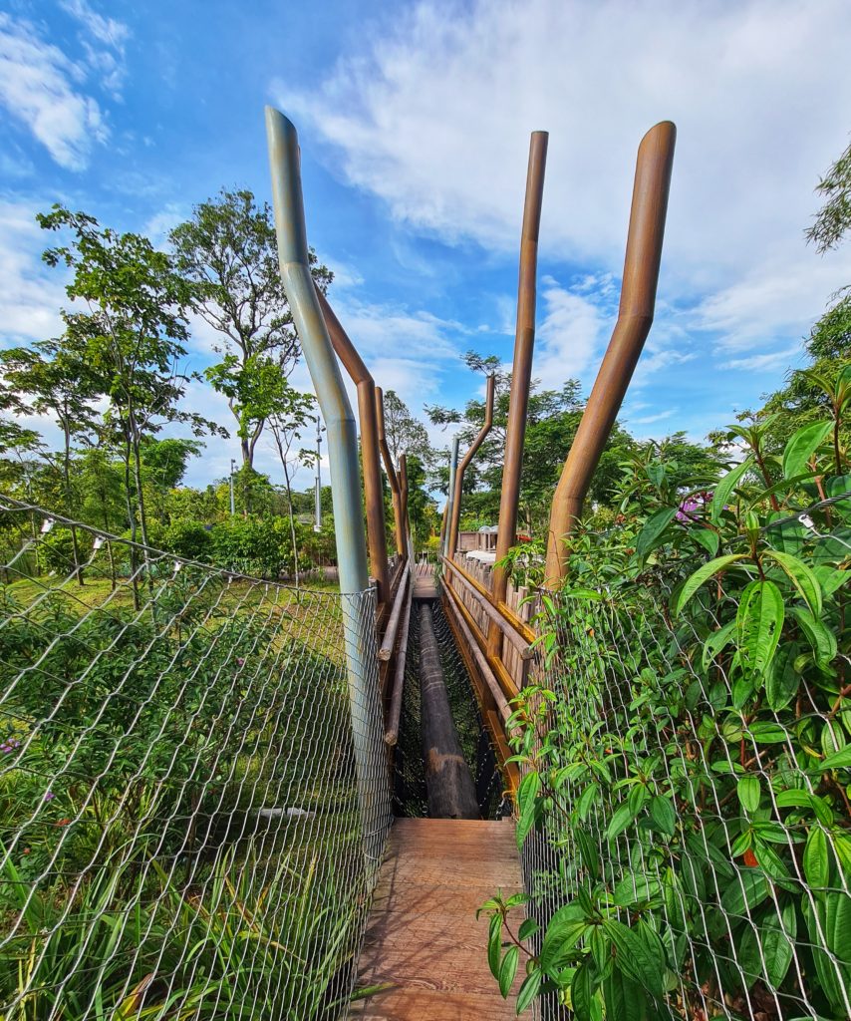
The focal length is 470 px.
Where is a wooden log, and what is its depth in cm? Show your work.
Pixel: (441, 735)
Edge pixels: (422, 604), (454, 817)
Size in the image = sqrt((454 - 422)^2 + (817 - 604)^2) = 215 px
Real size ≈ 198.1 cm
Distance = focal length * real size / size in the image = 470 * 198.1 / 215 = 433.1 cm
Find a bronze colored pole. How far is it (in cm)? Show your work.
Pixel: (520, 372)
Edge pixels: (496, 653), (541, 131)
Size in the image = sqrt((541 - 496)^2 + (653 - 131)^2) = 524 px
Real size ≈ 545.0 cm
Distance = focal length * real size / size in the image = 470 * 545.0 / 524 = 488.8 cm
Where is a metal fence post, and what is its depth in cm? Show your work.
Pixel: (338, 479)
Edge pixels: (277, 112), (379, 856)
Size in the image = sqrt((379 - 277)^2 + (856 - 112)^2) = 751 px
Real size ≈ 424.8 cm
Distance = focal length * real size / size in the image = 470 * 424.8 / 751 = 265.9 cm
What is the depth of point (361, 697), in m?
2.725
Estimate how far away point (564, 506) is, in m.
2.963
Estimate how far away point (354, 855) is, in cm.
265.0
